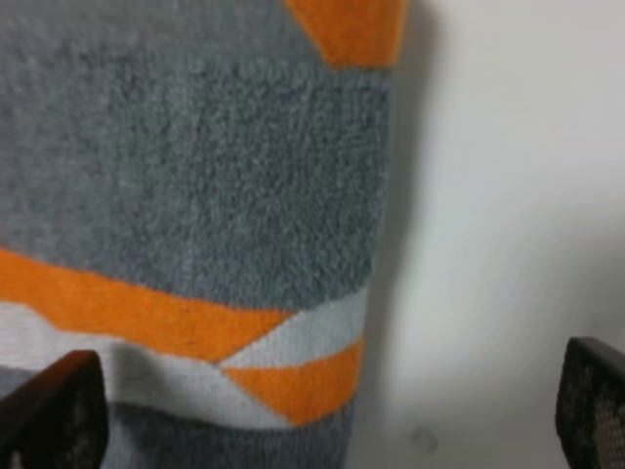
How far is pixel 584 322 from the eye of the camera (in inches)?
5.87

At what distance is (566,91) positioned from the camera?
0.437 feet

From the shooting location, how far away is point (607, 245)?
0.143 m

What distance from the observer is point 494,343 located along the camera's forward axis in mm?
153

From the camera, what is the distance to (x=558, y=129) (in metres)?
0.136

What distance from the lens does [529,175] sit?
5.49 inches

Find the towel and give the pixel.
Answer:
[195,195]

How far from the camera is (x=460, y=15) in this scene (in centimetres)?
12.9
